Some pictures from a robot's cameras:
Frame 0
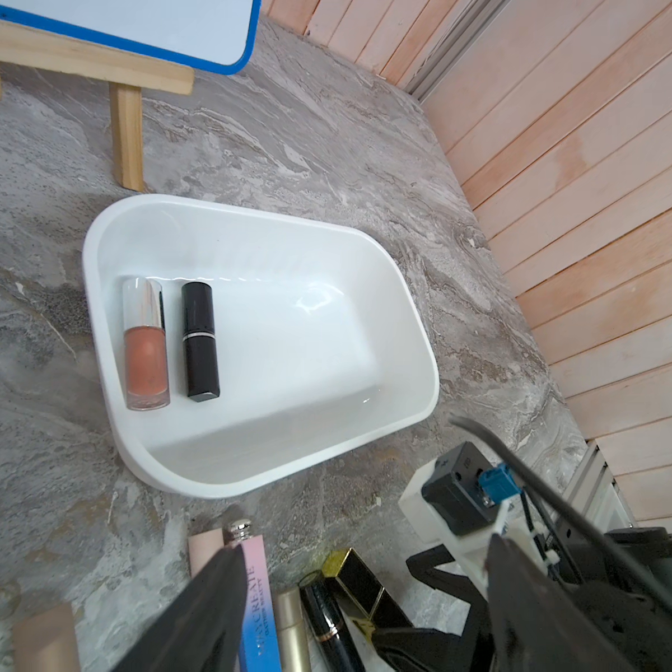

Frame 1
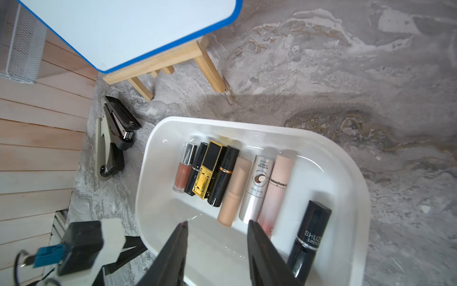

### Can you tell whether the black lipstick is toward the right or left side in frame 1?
Right

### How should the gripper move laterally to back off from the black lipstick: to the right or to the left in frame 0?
Right

